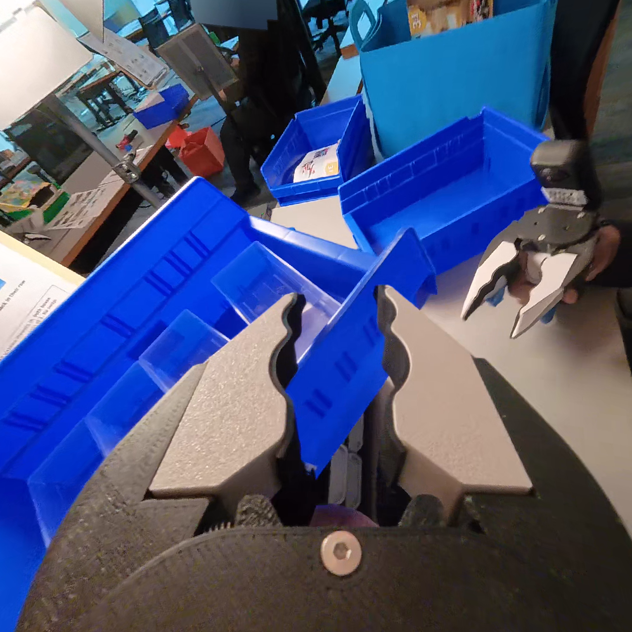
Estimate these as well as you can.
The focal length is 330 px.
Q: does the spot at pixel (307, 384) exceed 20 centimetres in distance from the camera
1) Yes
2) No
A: 2
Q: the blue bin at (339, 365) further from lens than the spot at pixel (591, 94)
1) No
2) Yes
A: 1
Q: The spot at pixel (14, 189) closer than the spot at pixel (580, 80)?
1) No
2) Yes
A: 1
